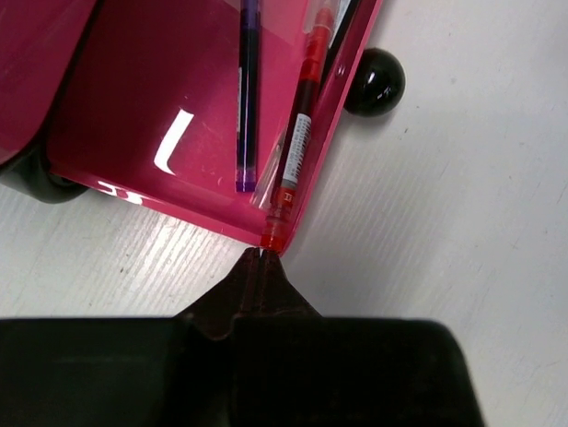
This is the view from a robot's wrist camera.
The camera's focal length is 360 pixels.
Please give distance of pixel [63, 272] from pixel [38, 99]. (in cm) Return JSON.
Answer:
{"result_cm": 10.4}
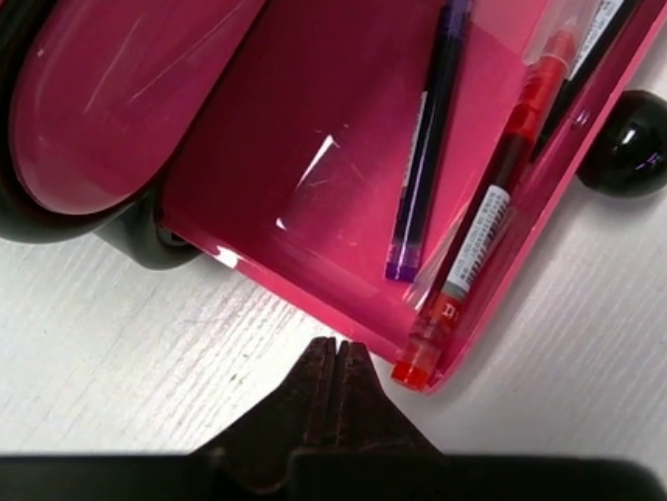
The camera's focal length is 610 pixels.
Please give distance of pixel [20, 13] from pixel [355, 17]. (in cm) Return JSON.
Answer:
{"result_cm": 12.9}
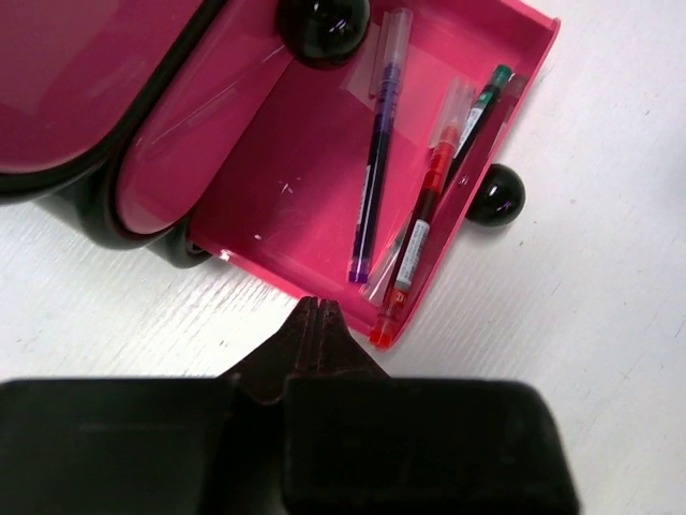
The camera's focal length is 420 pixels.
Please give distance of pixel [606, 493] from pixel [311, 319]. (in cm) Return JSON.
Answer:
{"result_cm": 19.4}
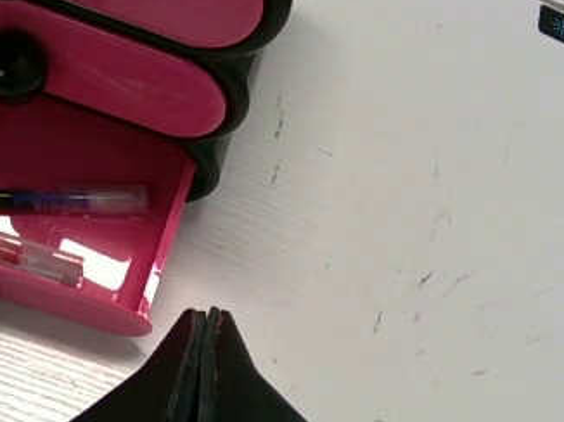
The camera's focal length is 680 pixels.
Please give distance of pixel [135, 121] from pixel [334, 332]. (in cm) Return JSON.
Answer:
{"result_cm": 15.4}
